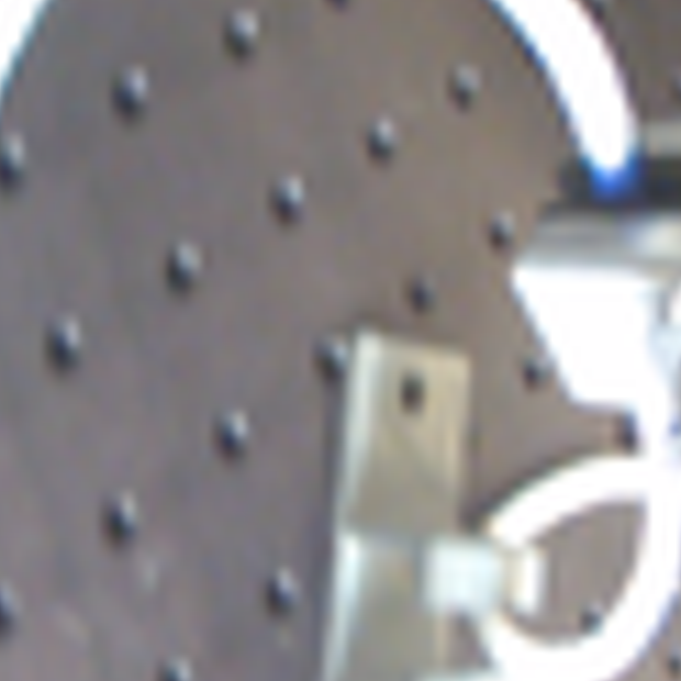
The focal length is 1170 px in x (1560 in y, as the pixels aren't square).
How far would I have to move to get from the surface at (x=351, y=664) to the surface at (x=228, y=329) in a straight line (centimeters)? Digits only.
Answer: 5.4
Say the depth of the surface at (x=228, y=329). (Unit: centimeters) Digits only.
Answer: 21.2
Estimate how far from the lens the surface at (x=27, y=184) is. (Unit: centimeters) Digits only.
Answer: 18.9
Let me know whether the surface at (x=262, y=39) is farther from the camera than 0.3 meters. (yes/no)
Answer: no
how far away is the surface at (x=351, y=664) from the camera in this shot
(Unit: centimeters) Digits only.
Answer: 22.1
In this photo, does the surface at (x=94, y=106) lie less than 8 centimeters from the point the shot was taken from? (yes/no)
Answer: no
